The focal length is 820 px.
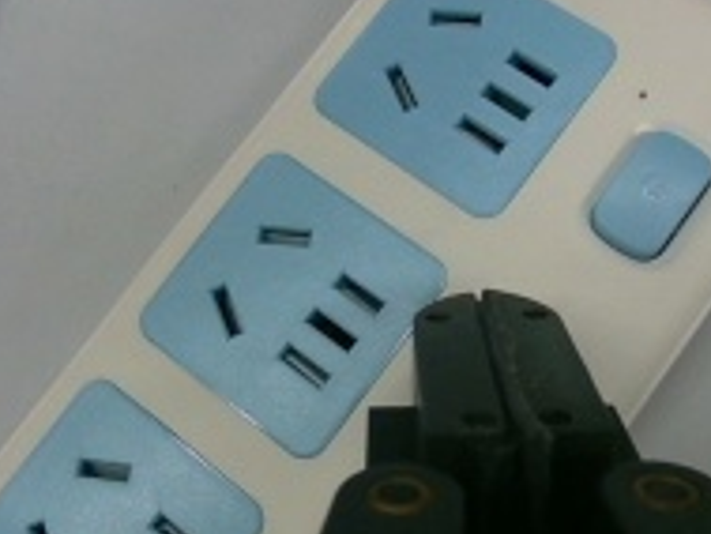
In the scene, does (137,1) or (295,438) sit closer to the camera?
(295,438)

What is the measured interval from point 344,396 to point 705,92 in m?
0.07

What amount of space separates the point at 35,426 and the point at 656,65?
105 millimetres

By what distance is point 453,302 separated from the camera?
4.47 inches

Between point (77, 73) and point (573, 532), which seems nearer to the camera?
point (573, 532)

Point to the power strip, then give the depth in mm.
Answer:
(238, 419), 115 mm

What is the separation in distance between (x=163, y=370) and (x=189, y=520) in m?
0.02

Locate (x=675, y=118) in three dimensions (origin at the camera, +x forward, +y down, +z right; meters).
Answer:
(0.115, -0.021, 0.046)

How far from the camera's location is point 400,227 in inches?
4.66

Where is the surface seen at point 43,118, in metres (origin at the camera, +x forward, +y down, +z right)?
(0.171, -0.030, -0.062)

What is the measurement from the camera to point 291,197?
123mm

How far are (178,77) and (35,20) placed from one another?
36 mm

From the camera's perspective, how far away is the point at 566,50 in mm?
121

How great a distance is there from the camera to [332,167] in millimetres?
123

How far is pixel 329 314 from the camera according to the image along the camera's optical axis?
0.12 metres

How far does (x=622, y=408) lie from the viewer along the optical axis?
0.11 m

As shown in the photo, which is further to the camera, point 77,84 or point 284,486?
point 77,84

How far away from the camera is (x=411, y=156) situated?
121 mm
